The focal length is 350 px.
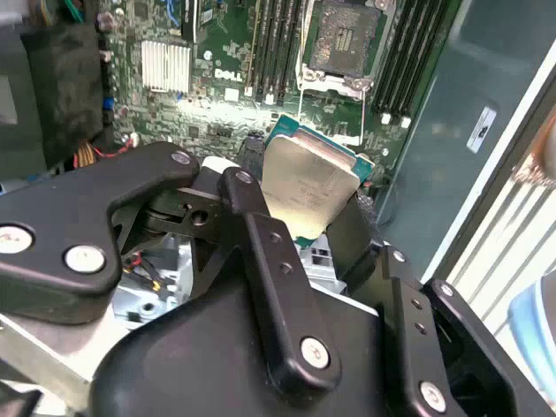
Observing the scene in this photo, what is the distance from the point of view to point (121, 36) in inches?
12.65

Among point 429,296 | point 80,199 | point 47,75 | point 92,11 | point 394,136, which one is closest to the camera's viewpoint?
point 80,199

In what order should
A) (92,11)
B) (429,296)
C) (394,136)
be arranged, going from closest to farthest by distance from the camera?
(429,296), (92,11), (394,136)

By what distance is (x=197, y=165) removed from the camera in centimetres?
10.6

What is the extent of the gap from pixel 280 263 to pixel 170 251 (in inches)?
12.67

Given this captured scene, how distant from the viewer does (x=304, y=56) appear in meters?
0.330

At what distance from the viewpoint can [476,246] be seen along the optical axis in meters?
0.477

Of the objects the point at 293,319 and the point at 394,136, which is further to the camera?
the point at 394,136

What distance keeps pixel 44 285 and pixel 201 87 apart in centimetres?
32.5

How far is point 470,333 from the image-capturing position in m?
0.095

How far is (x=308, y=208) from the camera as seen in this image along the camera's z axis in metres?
0.153

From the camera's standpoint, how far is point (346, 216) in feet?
0.487

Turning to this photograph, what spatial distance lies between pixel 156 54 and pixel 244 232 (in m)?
0.313

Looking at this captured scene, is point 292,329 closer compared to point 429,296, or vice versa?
point 292,329

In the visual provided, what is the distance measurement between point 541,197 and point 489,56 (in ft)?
0.728

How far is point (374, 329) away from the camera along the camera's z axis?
8.6cm

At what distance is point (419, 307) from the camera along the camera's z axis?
0.301 feet

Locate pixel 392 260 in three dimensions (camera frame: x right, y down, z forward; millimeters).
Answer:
(37, 17, 113)

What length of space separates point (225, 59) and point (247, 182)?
0.877 ft

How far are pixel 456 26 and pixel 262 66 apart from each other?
0.181 m

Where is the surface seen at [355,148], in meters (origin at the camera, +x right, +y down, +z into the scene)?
(0.084, -0.065, 0.382)

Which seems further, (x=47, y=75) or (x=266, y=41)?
(x=266, y=41)

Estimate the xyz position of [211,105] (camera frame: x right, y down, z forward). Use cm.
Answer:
(-6.8, -10.6, 35.9)
